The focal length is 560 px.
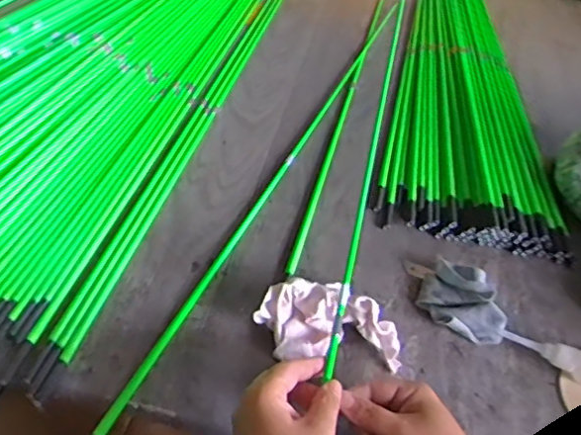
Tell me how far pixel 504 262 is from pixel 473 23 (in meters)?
0.466

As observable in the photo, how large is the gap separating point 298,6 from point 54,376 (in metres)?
0.705

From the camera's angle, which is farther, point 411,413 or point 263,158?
point 263,158

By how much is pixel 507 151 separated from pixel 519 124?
6.5cm

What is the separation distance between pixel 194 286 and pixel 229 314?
0.173 feet

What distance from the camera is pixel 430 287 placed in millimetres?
560

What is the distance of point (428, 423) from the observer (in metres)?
0.407

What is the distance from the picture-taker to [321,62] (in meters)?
0.838

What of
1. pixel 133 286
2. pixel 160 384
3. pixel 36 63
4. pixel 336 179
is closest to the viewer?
pixel 160 384

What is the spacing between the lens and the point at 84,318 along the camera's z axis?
509mm

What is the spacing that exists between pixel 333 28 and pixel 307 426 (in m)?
0.717

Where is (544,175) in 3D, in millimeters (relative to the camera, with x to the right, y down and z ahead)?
(297, -49, 676)

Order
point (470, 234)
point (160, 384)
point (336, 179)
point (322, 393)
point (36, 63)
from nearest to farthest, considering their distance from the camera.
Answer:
point (322, 393), point (160, 384), point (470, 234), point (336, 179), point (36, 63)

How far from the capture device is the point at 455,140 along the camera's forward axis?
0.691 metres

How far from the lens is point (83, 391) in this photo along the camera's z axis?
461mm

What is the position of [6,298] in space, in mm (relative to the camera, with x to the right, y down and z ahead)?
(-264, 75, 512)

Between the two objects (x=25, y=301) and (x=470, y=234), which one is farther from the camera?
(x=470, y=234)

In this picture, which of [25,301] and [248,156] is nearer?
[25,301]

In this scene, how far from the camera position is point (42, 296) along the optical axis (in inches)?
20.29

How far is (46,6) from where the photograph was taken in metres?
0.849

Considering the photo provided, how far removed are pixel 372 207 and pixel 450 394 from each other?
0.759ft

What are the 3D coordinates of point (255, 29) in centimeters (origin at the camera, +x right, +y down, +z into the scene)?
(-5.6, -30.0, 89.6)

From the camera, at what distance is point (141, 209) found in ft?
2.039
